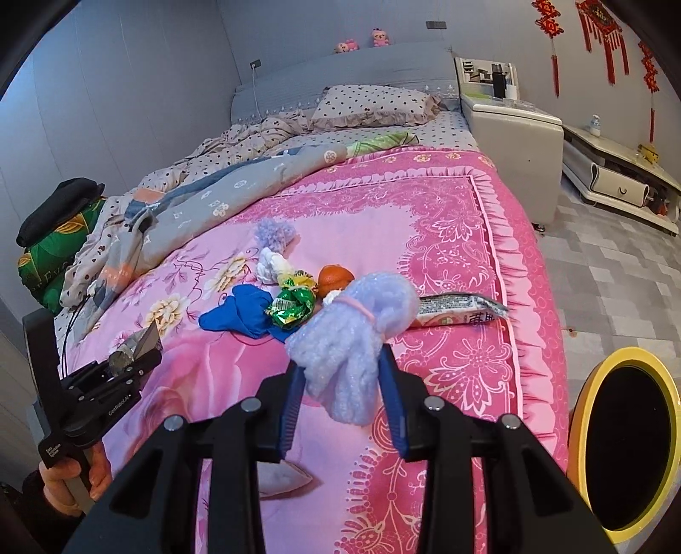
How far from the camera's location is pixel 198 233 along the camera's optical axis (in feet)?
1.95

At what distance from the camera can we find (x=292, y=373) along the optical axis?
3.93 inches

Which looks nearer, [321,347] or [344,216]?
[321,347]

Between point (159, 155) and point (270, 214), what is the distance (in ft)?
5.61

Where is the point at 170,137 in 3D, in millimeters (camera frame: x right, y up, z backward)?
(-1341, 1203, -1469)

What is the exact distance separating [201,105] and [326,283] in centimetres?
242.5

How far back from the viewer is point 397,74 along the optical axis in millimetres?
1345

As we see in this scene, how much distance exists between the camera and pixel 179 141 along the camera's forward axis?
5.146ft

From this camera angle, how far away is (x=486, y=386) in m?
0.18

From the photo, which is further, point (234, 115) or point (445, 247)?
point (234, 115)

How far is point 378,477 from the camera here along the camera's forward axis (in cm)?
15.8

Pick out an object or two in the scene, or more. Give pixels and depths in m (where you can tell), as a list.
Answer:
- lilac foam fruit net [353, 337]
- snack packet [460, 309]: 0.229 m
- bedside cabinet [511, 128]: 0.777 m

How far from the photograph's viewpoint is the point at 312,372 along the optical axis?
0.11 metres

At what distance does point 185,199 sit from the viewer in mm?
843

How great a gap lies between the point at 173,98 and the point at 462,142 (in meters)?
2.15

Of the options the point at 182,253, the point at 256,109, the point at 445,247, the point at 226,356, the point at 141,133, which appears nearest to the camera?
the point at 226,356

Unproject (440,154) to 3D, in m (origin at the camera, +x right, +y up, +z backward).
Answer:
(0.265, 0.360, -0.592)

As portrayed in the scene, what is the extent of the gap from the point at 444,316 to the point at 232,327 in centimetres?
24.7
